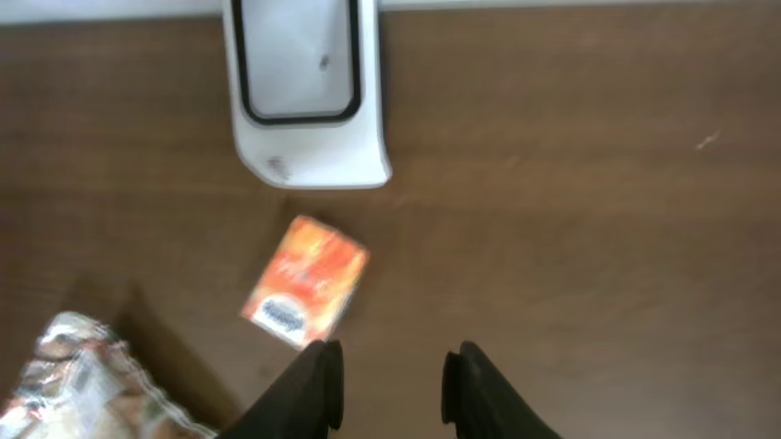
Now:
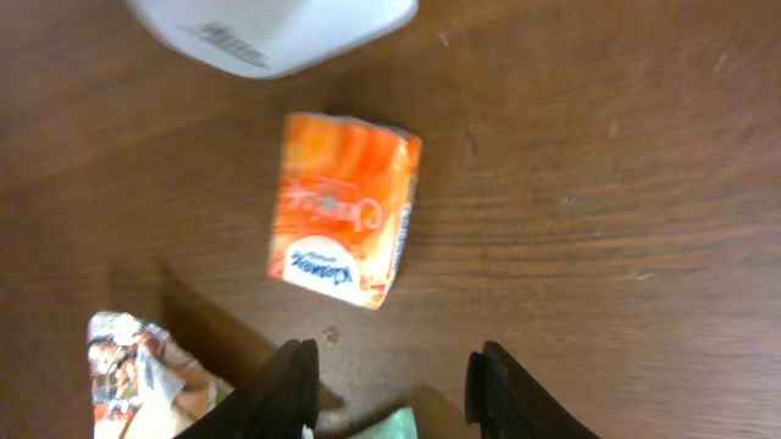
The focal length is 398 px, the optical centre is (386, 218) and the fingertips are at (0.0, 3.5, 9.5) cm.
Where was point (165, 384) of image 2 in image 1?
[104, 386]
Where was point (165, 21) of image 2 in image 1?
[251, 149]
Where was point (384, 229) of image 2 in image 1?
[334, 301]
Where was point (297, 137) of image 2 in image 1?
[298, 229]
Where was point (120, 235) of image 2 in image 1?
[104, 254]
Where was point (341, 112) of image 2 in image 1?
[329, 223]
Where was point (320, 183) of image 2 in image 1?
[303, 262]
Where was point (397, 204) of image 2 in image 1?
[346, 288]
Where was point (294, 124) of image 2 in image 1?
[299, 221]
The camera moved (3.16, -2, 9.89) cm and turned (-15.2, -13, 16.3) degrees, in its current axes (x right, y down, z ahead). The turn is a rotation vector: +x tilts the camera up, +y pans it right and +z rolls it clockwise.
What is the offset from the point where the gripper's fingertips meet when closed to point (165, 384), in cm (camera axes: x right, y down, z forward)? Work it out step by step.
Match in image 1: (104, 386)
Lens distortion: small
Without the rotation = (104, 386) rotated by (15.2, 13, -16.3) degrees = (271, 308)
Parallax in x = 271 - 165 = 106 px
Pixels from centre = 271 - 386 = -115 px
Depth = (focal length * move right - pixels from centre * move ahead) / parallax = (398 * 3.16 - (-115) * 9.89) / 106 = (1257.68 - (-1137.35)) / 106 = 2395.03 / 106 = 22.6 cm
Right of the camera ≈ -12.8 cm
Down from the camera ≈ 9.6 cm
From the fingertips = (right, down, depth) - fingertips = (-12.8, 9.6, 22.6) - (0.0, 3.5, 9.5) = (-12.8, 6.1, 13.1) cm
If I closed now, would that point be between the fingertips? no
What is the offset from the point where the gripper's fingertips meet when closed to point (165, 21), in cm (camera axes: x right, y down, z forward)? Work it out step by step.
Match in image 1: (251, 149)
Lens distortion: small
Without the rotation = (251, 149) rotated by (15.2, 13, -16.3) degrees = (310, 71)
Parallax in x = 310 - 165 = 145 px
Pixels from centre = 310 - 386 = -76 px
Depth = (focal length * move right - pixels from centre * move ahead) / parallax = (398 * 3.16 - (-76) * 9.89) / 145 = (1257.68 - (-751.64)) / 145 = 2009.32 / 145 = 13.9 cm
Right of the camera ≈ -7.9 cm
Down from the camera ≈ -7.0 cm
From the fingertips = (right, down, depth) - fingertips = (-7.9, -7.0, 13.9) - (0.0, 3.5, 9.5) = (-7.9, -10.5, 4.4) cm
If I closed now, would that point be between the fingertips? no
